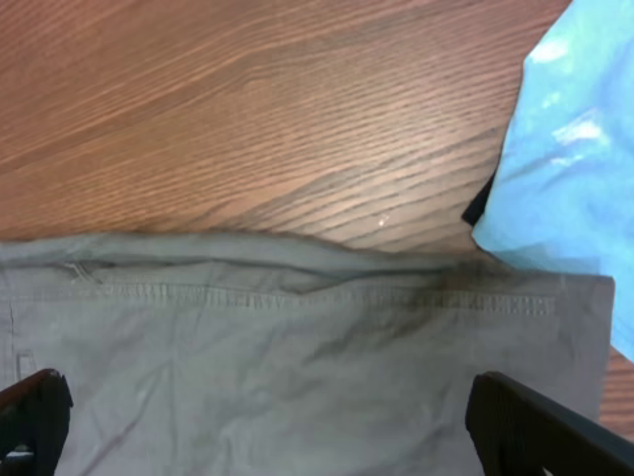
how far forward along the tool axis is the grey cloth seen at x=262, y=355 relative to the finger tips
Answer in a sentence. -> The approach depth from the fingertips to the grey cloth is about 18.1 cm.
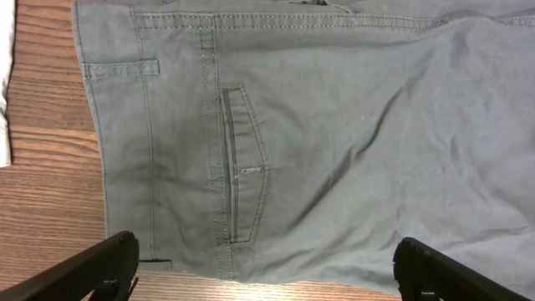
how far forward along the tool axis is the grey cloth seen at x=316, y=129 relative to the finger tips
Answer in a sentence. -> The approach depth from the fingertips to the grey cloth is about 16.0 cm.
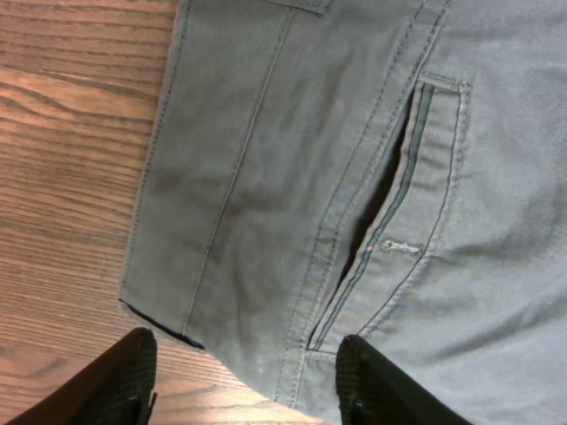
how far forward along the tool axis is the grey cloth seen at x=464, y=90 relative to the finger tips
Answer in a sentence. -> The approach depth from the fingertips to the grey cloth seen at x=464, y=90 is about 8.9 cm.
